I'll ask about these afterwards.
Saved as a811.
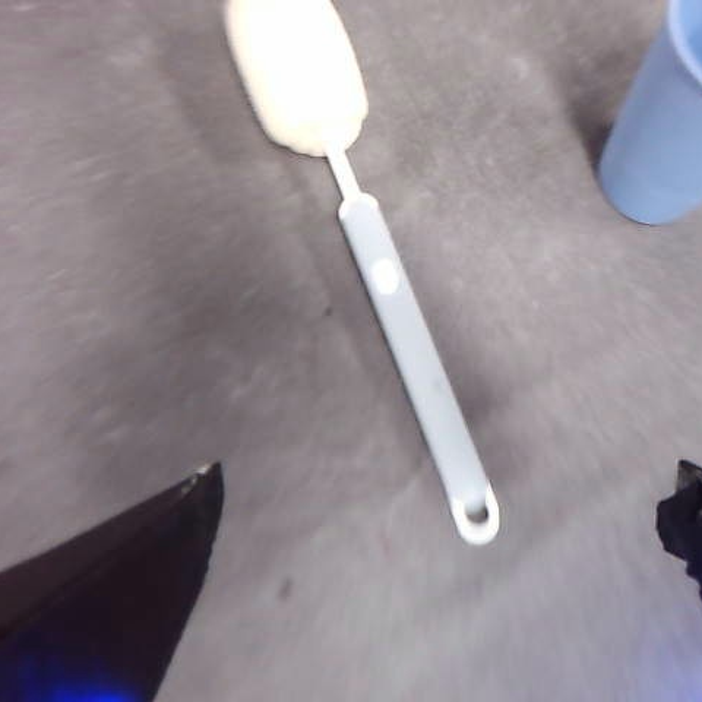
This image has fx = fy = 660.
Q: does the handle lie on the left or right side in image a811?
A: right
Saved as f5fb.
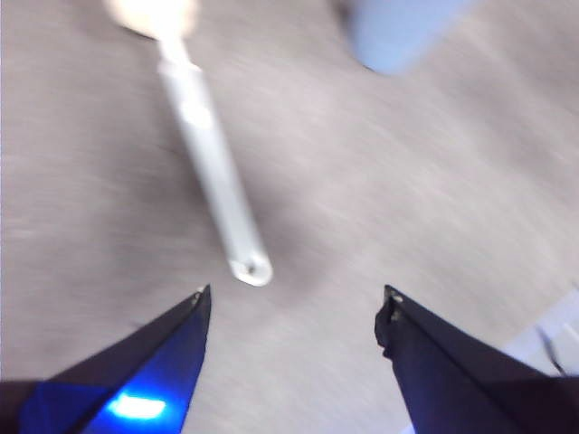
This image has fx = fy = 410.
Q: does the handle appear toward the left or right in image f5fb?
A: left
